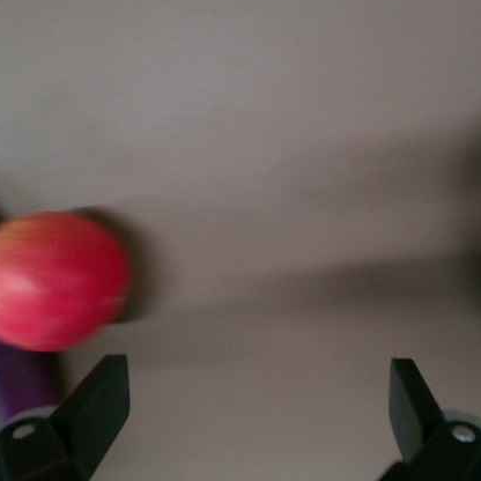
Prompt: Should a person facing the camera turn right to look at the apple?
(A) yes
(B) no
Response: A

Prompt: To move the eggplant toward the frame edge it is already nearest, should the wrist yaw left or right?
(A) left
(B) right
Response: B

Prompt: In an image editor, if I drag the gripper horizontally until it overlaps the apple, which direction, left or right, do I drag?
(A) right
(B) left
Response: B

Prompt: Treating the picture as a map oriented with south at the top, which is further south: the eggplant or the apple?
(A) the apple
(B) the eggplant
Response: A

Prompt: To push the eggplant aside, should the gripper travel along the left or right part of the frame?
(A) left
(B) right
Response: A

